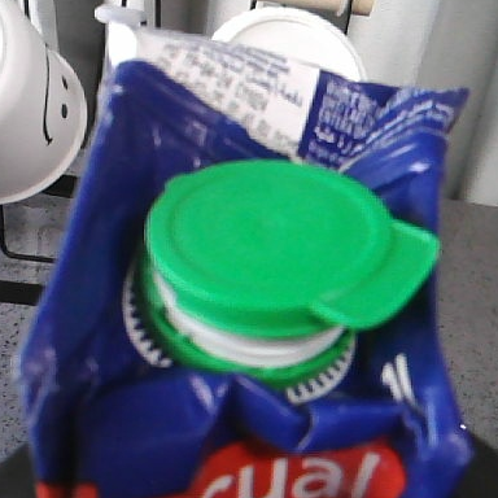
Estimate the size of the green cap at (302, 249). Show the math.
Physical size ≈ 3.2 cm
Opposite edges: (147, 249), (437, 249)
Apparent size = 437 − 147 = 290 px
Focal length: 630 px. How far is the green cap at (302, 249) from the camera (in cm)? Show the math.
Distance from the camera = focal length × physical size ÷ apparent size = 630 × 3.2 ÷ 290 = 7.0 cm
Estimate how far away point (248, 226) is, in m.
0.071
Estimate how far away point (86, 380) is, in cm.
6.2
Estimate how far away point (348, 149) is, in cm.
8.9
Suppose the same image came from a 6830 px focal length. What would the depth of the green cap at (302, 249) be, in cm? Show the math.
Distance from the camera = focal length × physical size ÷ apparent size = 6830 × 3.2 ÷ 290 = 75.4 cm
